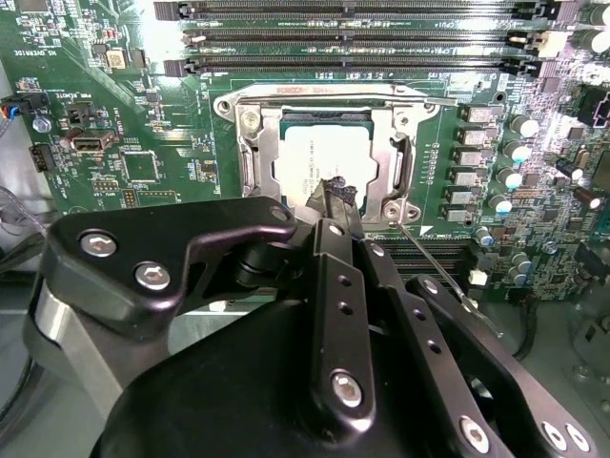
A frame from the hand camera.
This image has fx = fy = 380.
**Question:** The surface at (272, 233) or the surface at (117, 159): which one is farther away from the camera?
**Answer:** The surface at (117, 159).

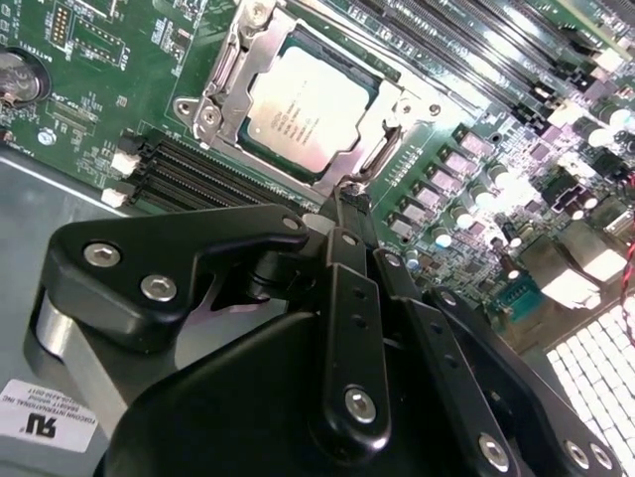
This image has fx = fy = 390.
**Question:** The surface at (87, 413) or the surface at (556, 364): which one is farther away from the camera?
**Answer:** The surface at (556, 364).

